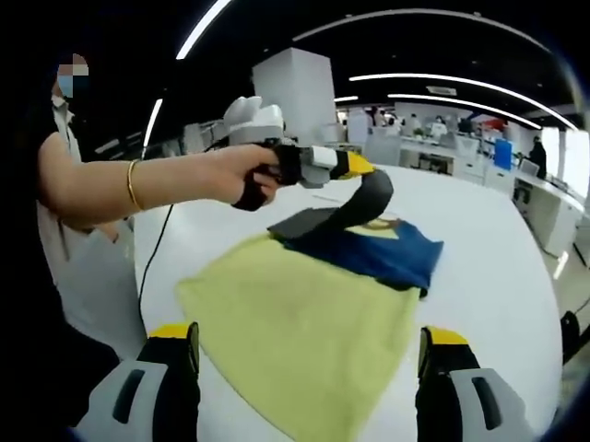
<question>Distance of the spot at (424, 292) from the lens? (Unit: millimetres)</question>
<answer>236 millimetres</answer>
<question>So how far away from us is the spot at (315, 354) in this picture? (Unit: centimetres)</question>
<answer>19.1 centimetres</answer>
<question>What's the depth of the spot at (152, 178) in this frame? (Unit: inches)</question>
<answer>5.2 inches</answer>
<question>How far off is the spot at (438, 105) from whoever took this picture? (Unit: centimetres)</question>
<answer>397.9 centimetres</answer>
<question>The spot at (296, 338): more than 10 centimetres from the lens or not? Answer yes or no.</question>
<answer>yes</answer>
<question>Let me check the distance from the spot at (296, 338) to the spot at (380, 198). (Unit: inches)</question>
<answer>8.1 inches</answer>
